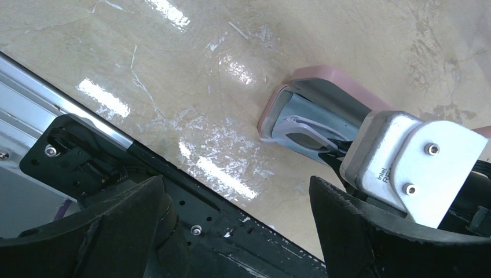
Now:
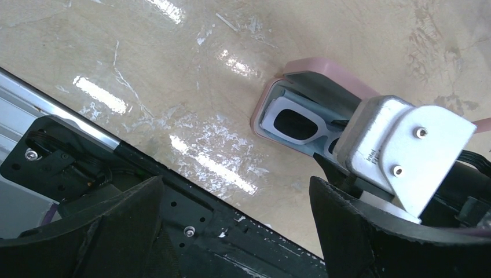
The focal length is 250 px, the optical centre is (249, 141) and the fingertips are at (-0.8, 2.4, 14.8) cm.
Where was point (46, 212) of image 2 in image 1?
[59, 207]
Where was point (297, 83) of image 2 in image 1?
[304, 89]
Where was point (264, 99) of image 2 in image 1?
[271, 104]
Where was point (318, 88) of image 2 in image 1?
[324, 94]
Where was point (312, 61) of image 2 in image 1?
[319, 69]
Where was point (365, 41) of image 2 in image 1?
[368, 51]
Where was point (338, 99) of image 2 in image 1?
[343, 105]
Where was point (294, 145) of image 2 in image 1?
[299, 149]
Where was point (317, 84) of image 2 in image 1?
[323, 91]
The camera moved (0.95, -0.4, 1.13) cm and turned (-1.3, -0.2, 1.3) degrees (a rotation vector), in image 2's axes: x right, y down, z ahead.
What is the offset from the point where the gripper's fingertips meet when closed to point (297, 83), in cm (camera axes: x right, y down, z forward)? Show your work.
In image 1: (304, 89)
Lens distortion: small
With the camera's turn undone = (304, 89) rotated by (1.3, 0.2, -1.3) degrees = (304, 82)
Shift in x = 304 - 297 = 7 px, too small to triangulate
Estimated depth: about 25.7 cm
Right of the camera = (x - centre x) * depth / focal length = (297 - 249) * 25.7 / 250 = 4.9 cm
Down from the camera = (y - centre y) * depth / focal length = (83 - 141) * 25.7 / 250 = -6.0 cm
From the fingertips = (right, down, depth) - fingertips = (4.9, -6.0, 25.7) - (-0.8, 2.4, 14.8) = (5.7, -8.4, 10.9) cm
Between the fingers? no
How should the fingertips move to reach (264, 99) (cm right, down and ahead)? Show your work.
In image 1: (271, 104)
Lens distortion: small
With the camera's turn undone = (271, 104) rotated by (1.3, 0.2, -1.3) degrees = (271, 98)
Shift in x = 271 - 264 = 7 px, too small to triangulate
Estimated depth: about 27.5 cm
Right of the camera = (x - centre x) * depth / focal length = (264 - 249) * 27.5 / 250 = 1.6 cm
Down from the camera = (y - centre y) * depth / focal length = (99 - 141) * 27.5 / 250 = -4.6 cm
From the fingertips = (right, down, depth) - fingertips = (1.6, -4.6, 27.5) - (-0.8, 2.4, 14.8) = (2.4, -7.0, 12.7) cm
Between the fingers? no
